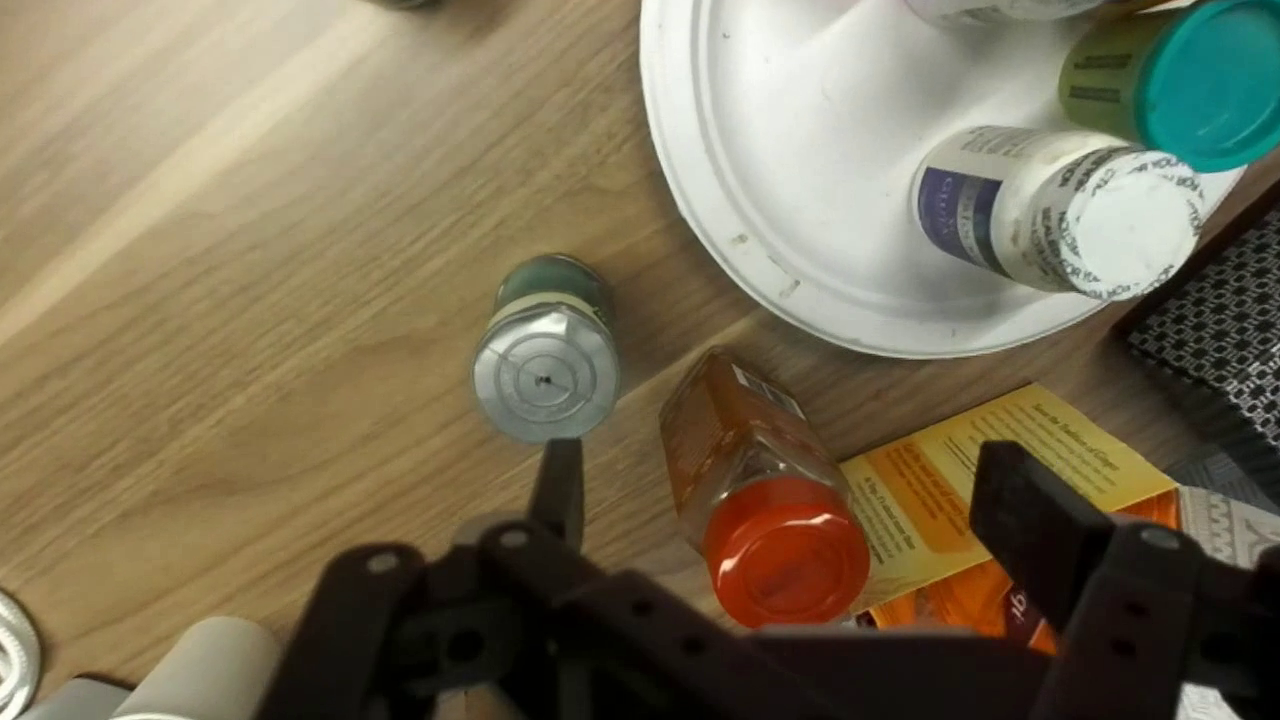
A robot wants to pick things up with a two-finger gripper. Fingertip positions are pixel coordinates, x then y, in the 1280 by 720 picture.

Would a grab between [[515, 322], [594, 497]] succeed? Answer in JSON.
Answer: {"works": false, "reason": "finger_hits_object"}

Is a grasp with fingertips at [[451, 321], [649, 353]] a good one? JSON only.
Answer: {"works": true}

